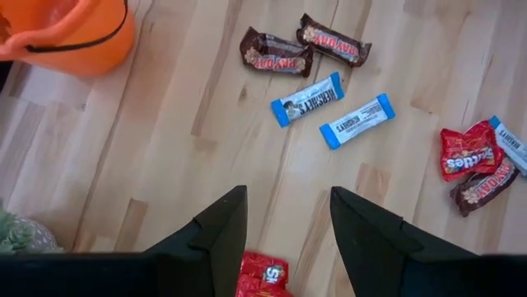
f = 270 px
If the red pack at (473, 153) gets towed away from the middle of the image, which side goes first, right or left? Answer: Right
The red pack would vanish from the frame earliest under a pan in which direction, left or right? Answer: Left
